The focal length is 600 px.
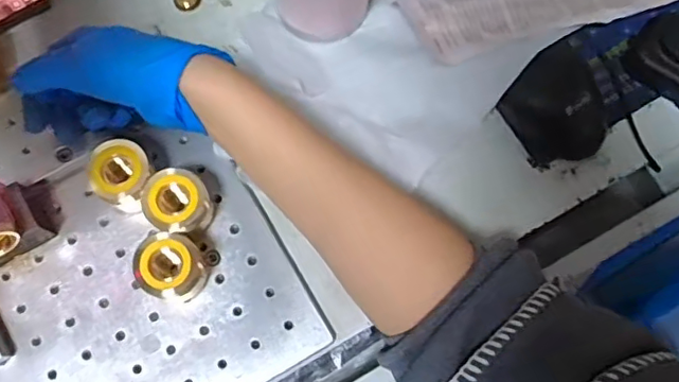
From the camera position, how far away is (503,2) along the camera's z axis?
43.5 centimetres

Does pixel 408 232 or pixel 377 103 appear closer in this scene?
pixel 408 232

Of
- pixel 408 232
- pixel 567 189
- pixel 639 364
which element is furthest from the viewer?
pixel 567 189

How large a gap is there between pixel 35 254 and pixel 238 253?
14.0 centimetres

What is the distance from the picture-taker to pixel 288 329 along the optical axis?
389mm

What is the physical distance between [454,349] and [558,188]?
0.166 metres

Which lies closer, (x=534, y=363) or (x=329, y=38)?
(x=534, y=363)

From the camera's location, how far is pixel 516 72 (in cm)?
41.9

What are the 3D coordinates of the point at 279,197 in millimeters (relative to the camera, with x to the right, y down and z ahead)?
(-37, 5, 367)

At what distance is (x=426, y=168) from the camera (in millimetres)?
414

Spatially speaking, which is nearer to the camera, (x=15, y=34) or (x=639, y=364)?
(x=639, y=364)

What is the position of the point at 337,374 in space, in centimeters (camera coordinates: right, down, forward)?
(-0.2, 13.9, 44.5)

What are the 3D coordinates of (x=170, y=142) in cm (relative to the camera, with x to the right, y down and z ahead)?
(-12.1, -3.4, 42.4)

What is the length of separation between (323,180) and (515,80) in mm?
160

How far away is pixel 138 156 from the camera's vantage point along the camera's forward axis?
0.385 metres

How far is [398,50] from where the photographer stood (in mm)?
421

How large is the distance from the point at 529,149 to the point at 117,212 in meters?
0.292

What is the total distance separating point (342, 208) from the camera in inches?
13.99

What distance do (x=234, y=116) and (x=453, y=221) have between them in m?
0.166

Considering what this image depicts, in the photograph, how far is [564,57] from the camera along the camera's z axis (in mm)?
413

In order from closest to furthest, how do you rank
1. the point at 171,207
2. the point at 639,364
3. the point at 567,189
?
the point at 639,364, the point at 171,207, the point at 567,189

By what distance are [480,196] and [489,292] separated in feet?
0.348

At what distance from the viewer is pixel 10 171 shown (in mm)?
414
